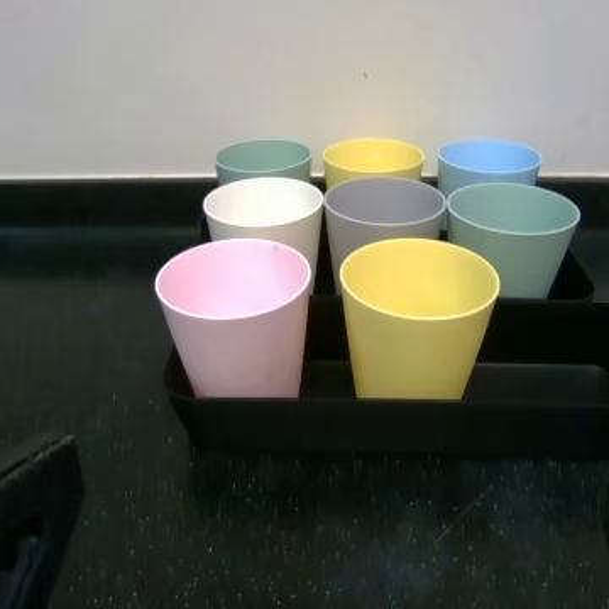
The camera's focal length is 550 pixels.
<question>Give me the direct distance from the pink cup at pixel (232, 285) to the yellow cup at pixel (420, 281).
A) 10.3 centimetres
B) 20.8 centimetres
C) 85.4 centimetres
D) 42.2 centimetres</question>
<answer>A</answer>
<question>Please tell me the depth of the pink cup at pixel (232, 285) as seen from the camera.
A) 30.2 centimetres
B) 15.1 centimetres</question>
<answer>A</answer>
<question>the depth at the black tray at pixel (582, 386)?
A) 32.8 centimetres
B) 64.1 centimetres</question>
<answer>A</answer>
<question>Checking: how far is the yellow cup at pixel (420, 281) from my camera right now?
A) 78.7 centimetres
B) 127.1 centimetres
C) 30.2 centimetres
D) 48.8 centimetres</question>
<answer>C</answer>
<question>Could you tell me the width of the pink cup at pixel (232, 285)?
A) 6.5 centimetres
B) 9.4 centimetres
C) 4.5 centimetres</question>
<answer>A</answer>
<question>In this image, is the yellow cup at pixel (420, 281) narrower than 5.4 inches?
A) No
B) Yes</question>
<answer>B</answer>
